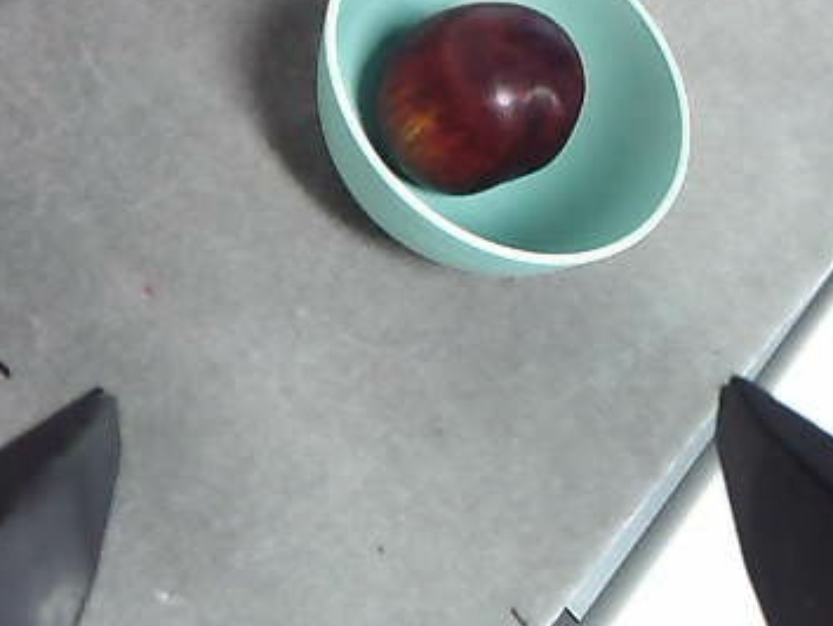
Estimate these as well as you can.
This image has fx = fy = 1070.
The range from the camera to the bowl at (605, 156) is 354 millimeters.
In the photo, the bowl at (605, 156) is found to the right of the gripper.
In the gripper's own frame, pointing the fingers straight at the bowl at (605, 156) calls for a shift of 60 millimeters to the right and 53 millimeters down.
